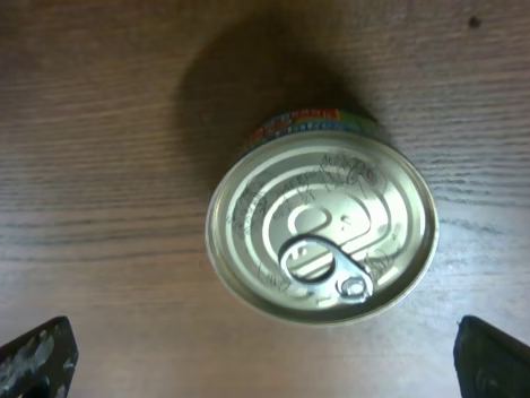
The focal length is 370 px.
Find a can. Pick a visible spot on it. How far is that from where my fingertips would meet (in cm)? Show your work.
Where the fingertips would meet: pixel (267, 337), depth ≈ 9.5 cm
Can: pixel (322, 226), depth ≈ 12.1 cm
Ahead = object depth - fingertip depth = 12.1 - 9.5 = 2.6 cm
Right of the fingertips ≈ 1.8 cm
Down from the fingertips ≈ -2.7 cm
Straight-line distance = √(ahead² + right² + down²) = √(2.6² + 1.8² + (-2.7)²) = 4.2 cm
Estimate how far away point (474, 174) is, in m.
0.143
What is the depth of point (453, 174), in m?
0.144
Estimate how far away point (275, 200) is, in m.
0.117
